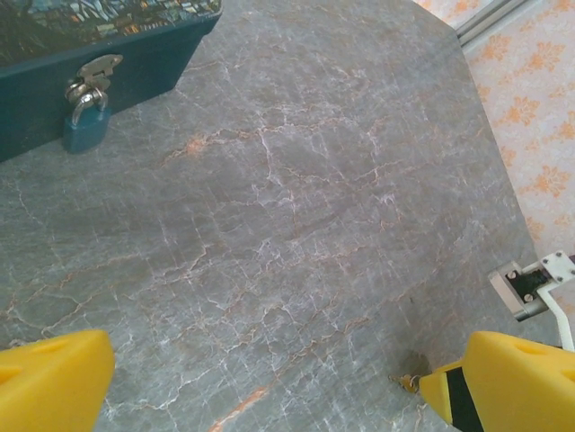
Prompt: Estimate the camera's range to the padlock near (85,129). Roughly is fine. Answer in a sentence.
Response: From where the picture was taken, the padlock near (85,129) is about 185 mm away.

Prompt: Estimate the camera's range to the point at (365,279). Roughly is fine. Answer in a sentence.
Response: From where the picture was taken, the point at (365,279) is about 306 mm away.

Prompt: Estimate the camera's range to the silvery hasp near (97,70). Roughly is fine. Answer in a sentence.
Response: From where the picture was taken, the silvery hasp near (97,70) is about 157 mm away.

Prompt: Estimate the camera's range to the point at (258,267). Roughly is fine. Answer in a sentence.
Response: From where the picture was taken, the point at (258,267) is about 246 mm away.

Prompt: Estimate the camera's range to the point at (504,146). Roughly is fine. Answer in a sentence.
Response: From where the picture was taken, the point at (504,146) is about 673 mm away.

